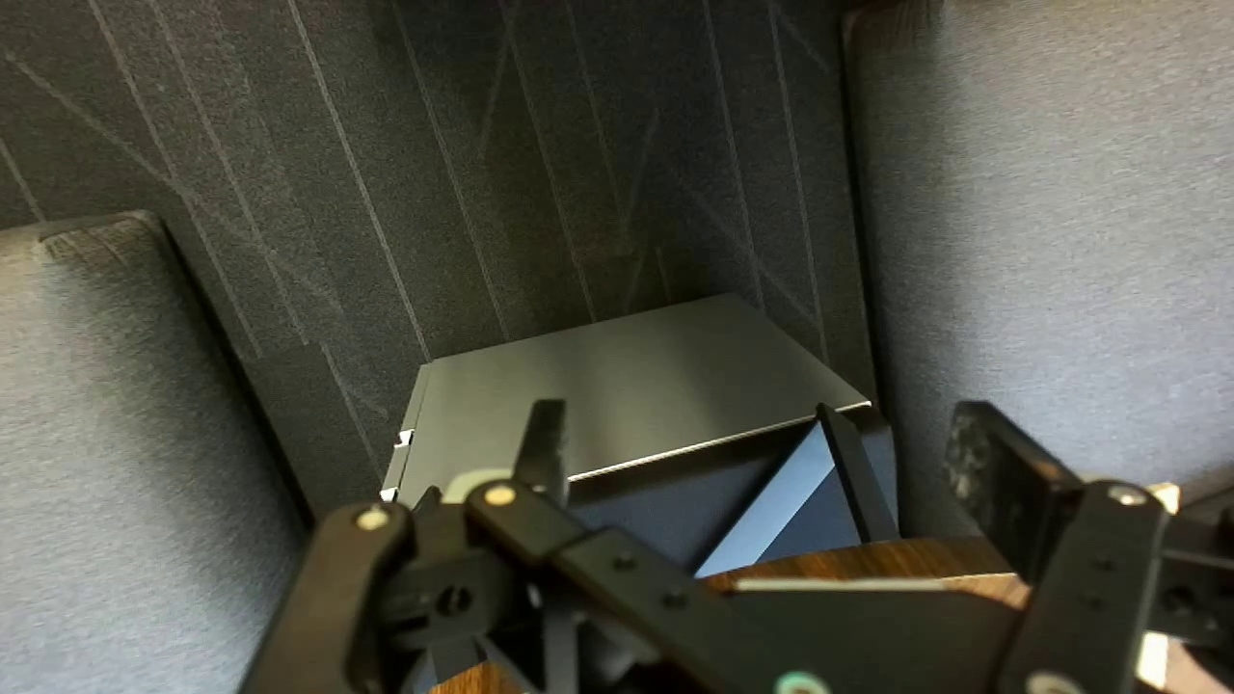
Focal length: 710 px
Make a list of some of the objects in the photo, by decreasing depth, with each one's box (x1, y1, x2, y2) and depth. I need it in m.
gray upholstered chair: [845, 0, 1234, 535]; 0.885 m
gray upholstered chair: [0, 214, 303, 692]; 0.881 m

